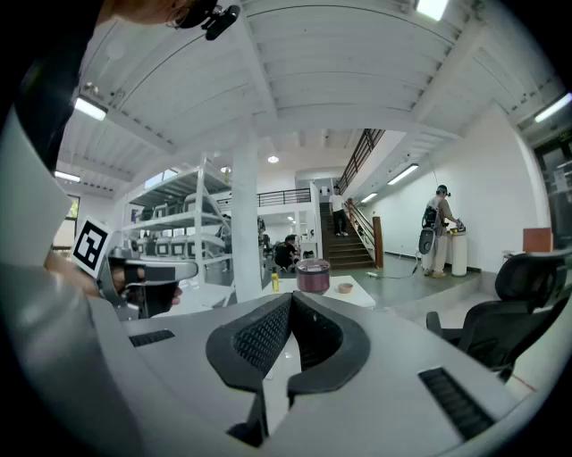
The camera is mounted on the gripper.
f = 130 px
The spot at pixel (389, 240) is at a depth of 14.0 ft.
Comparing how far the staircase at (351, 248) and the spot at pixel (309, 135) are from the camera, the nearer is the staircase at (351, 248).
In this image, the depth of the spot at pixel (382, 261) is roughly 9.6 ft.
